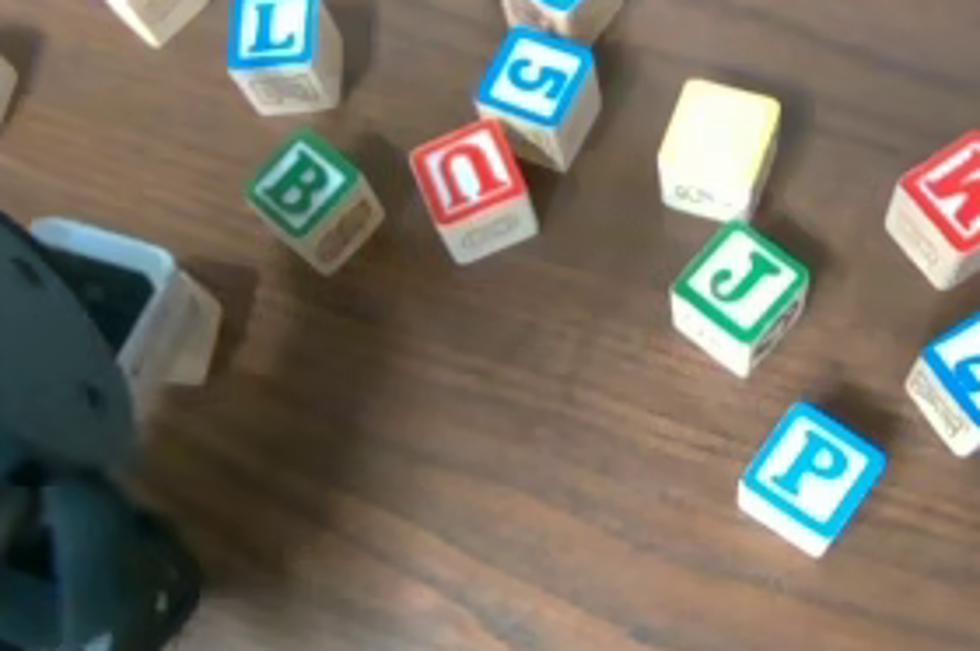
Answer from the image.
Give your best guess for how wide the blank yellow cube at 719,148 is.
approximately 3.3 centimetres
